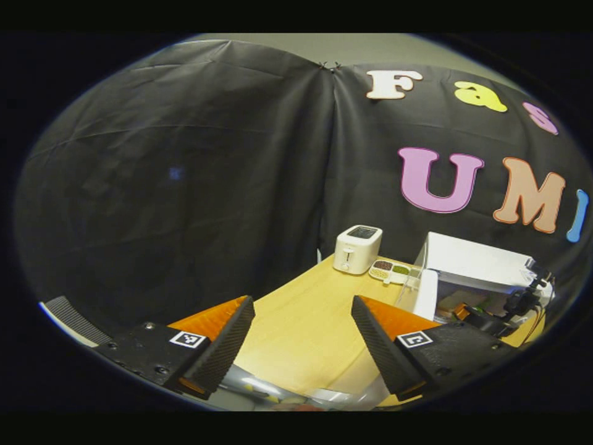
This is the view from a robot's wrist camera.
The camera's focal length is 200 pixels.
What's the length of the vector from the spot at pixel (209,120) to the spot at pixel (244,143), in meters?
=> 0.141 m
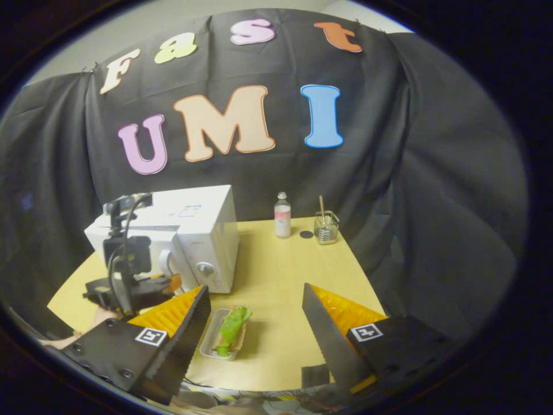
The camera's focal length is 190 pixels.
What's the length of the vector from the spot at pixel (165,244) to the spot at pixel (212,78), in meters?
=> 0.691 m
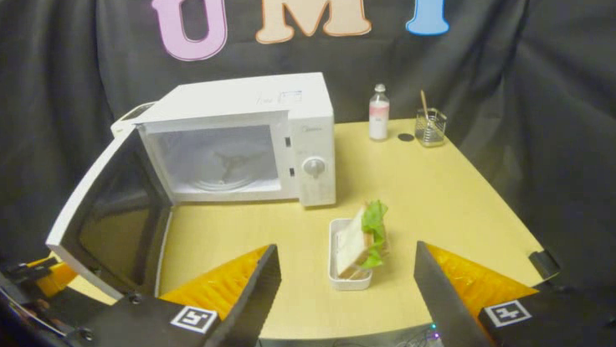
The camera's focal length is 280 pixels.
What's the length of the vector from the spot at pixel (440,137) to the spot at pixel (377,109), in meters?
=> 0.223 m
